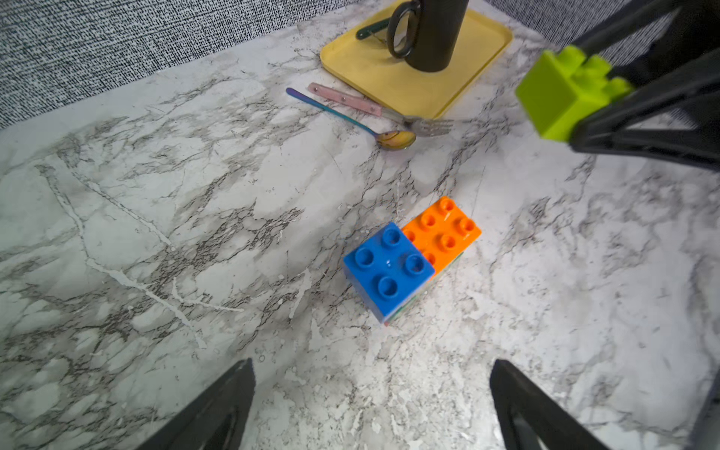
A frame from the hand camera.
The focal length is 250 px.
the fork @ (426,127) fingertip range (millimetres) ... 310
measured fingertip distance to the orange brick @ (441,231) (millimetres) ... 77
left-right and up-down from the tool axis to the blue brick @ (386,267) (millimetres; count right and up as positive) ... (8, 26)
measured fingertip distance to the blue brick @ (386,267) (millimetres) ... 38
